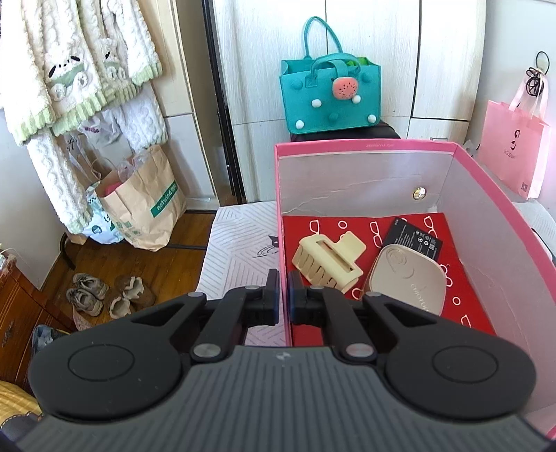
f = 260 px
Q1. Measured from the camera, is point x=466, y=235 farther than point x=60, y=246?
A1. no

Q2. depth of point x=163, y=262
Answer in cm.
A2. 110.9

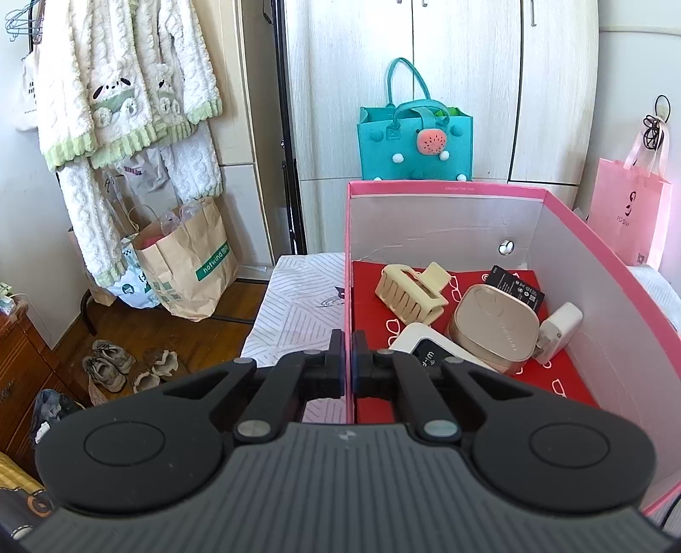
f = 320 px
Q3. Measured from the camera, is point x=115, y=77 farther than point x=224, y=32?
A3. no

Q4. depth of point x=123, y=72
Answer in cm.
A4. 50.9

